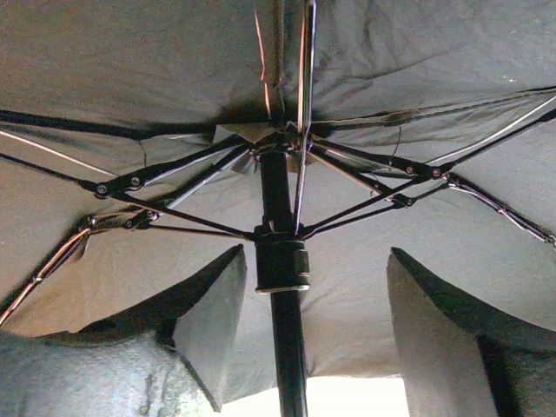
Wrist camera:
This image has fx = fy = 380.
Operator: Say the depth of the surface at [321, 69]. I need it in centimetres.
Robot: I'd say 17.2 centimetres.
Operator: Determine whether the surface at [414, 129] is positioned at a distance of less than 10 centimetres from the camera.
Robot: nope
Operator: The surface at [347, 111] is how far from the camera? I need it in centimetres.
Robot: That's 19.1 centimetres.
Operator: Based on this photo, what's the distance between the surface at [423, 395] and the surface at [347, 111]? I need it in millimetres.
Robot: Estimated: 141 millimetres.
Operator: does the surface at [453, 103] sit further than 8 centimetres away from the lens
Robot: yep
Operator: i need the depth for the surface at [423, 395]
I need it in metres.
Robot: I'd estimate 0.090 metres.
